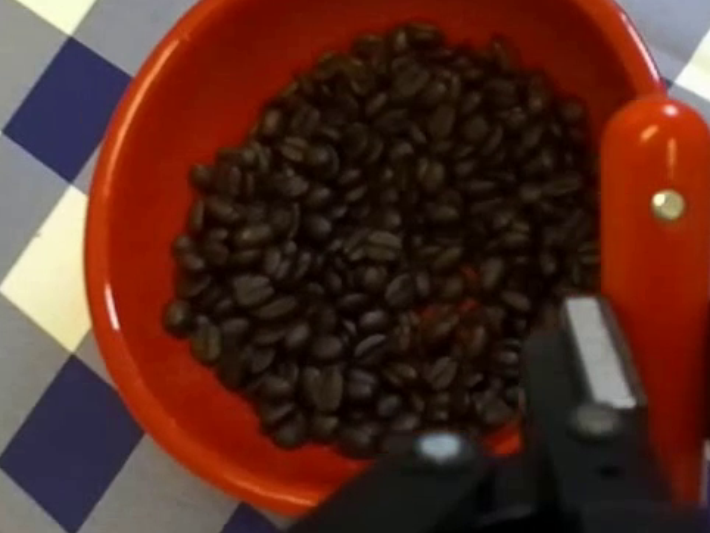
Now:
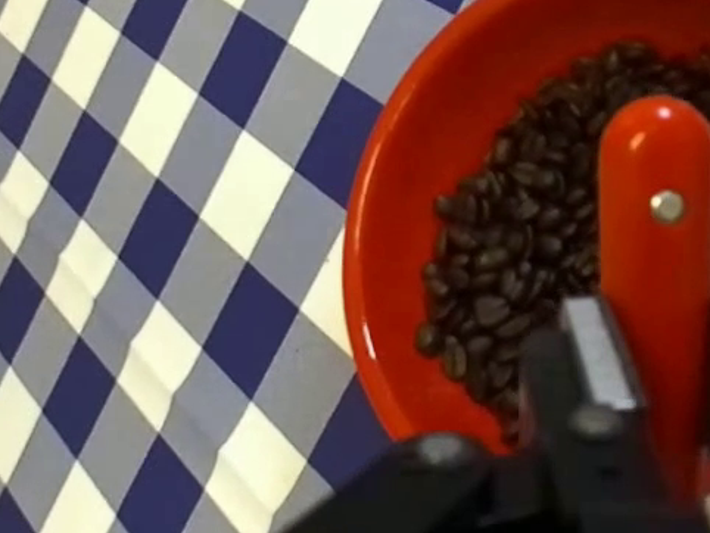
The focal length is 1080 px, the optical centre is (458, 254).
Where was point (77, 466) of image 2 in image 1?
out of view
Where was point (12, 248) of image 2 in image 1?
out of view
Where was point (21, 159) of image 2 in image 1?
out of view
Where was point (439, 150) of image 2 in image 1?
[202, 114]
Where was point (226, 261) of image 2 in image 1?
out of view
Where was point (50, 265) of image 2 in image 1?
out of view
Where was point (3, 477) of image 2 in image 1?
out of view
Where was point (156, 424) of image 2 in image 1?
out of view
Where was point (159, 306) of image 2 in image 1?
out of view
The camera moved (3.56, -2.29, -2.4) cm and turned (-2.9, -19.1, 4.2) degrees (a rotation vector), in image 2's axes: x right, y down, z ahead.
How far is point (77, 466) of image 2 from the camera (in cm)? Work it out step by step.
In image 1: out of view, so can't triangulate
Estimated depth: about 49.9 cm
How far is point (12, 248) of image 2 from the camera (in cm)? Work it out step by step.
In image 1: out of view, so can't triangulate
Estimated depth: about 57.0 cm
